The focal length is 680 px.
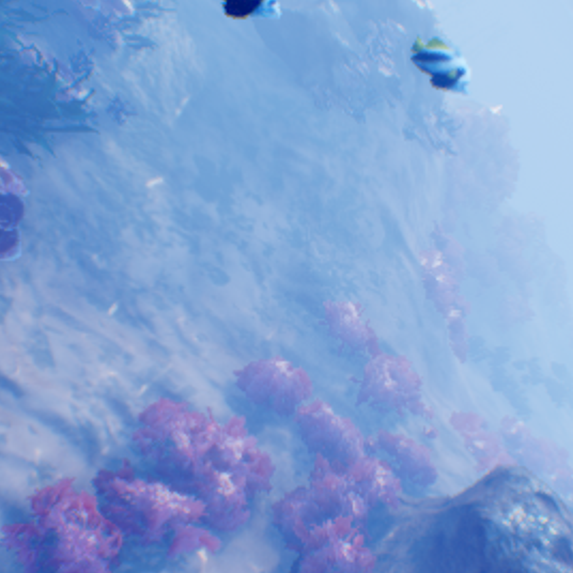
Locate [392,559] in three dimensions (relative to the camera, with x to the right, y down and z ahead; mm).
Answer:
(1574, 3985, 9978)

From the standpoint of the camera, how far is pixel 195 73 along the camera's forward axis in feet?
50.8

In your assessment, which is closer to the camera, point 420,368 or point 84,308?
point 84,308

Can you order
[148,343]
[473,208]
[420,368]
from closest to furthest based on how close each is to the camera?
[148,343] < [420,368] < [473,208]

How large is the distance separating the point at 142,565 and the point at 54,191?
5879 millimetres

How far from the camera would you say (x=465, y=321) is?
26214mm

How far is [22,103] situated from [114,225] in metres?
2.42

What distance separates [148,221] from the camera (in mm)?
12785

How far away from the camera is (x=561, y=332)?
3788 centimetres

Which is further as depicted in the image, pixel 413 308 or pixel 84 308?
pixel 413 308

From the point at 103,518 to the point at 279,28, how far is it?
13844 mm

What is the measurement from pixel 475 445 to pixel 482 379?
8.93m

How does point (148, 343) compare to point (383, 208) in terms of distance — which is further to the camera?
point (383, 208)

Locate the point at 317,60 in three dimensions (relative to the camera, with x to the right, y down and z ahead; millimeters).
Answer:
(861, -5945, 17923)

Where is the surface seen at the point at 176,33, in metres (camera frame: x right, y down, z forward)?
(-2.45, -5.75, 15.64)

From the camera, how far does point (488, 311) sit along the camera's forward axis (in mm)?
27178

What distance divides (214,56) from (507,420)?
13.8 m

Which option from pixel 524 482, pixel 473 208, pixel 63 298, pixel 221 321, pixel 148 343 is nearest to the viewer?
pixel 524 482

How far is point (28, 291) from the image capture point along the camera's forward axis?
10.2 meters

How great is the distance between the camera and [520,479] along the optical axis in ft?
31.8

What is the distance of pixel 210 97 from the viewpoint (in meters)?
15.6

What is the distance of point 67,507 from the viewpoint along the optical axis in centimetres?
800

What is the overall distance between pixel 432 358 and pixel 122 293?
372 inches
